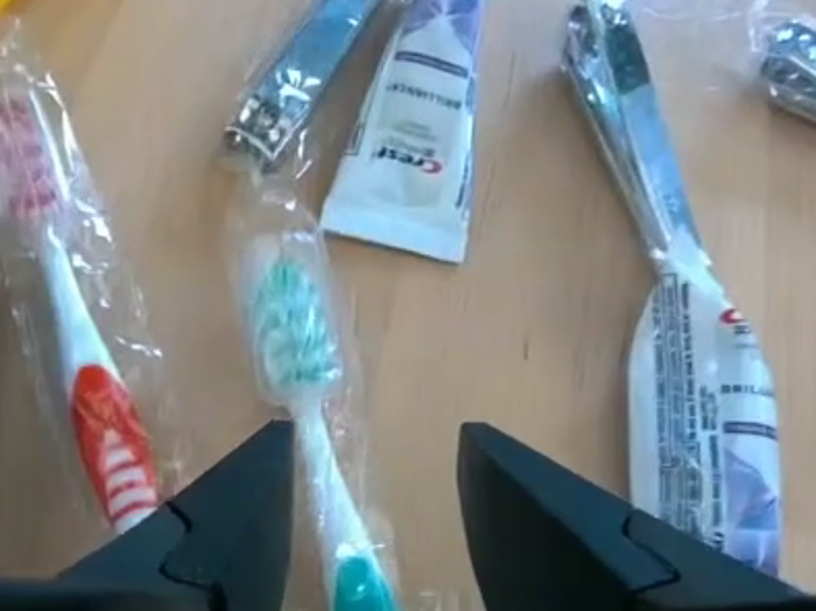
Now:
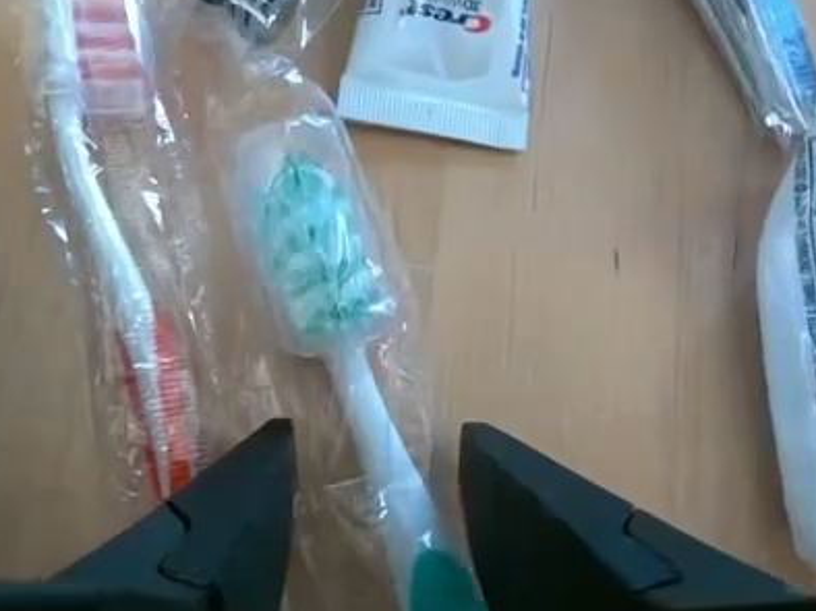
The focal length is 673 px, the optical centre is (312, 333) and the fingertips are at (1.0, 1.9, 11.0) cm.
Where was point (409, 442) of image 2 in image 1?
[347, 478]
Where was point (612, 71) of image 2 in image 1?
[536, 206]
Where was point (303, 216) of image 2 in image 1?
[285, 302]
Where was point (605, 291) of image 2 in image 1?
[516, 374]
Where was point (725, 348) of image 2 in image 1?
[606, 426]
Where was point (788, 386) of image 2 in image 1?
[641, 458]
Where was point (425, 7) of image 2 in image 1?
[392, 152]
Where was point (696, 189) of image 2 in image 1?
[598, 301]
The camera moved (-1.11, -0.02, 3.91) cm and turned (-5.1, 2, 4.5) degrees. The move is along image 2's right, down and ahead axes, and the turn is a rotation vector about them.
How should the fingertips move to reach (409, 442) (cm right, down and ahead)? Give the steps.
Match in image 1: (347, 478)
Lens distortion: small
With the camera's turn undone = (347, 478) rotated by (5.1, -2, -4.5) degrees = (332, 414)
Parallax in x = 332 - 409 = -77 px
Pixels from centre = 332 - 312 = 20 px
Depth = (focal length * move right - pixels from centre * move ahead) / parallax = (673 * (-1.11) - 20 * 3.91) / (-77) = (-747.03 - 78.2) / (-77) = -825.23 / (-77) = 10.7 cm
Right of the camera = (x - centre x) * depth / focal length = (409 - 312) * 10.7 / 673 = 1.5 cm
Down from the camera = (y - centre y) * depth / focal length = (442 - 333) * 10.7 / 673 = 1.7 cm
From the fingertips = (right, down, depth) - fingertips = (1.5, 1.7, 10.7) - (1.0, 1.9, 11.0) = (0.5, -0.2, -0.3) cm
If I closed now, would that point be between the fingertips? yes
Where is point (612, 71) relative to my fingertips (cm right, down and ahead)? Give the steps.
Match in image 1: (536, 206)
Lens distortion: small
With the camera's turn undone = (536, 206) rotated by (5.1, -2, -4.5) degrees = (502, 128)
Parallax in x = 502 - 612 = -110 px
Pixels from centre = 502 - 312 = 190 px
Depth = (focal length * move right - pixels from centre * move ahead) / parallax = (673 * (-1.11) - 190 * 3.91) / (-110) = (-747.03 - 742.9) / (-110) = -1489.93 / (-110) = 13.5 cm
Right of the camera = (x - centre x) * depth / focal length = (612 - 312) * 13.5 / 673 = 6.0 cm
Down from the camera = (y - centre y) * depth / focal length = (71 - 333) * 13.5 / 673 = -5.3 cm
From the fingertips = (right, down, depth) - fingertips = (6.0, -5.3, 13.5) - (1.0, 1.9, 11.0) = (5.0, -7.2, 2.5) cm
If I closed now, would that point be between the fingertips? no
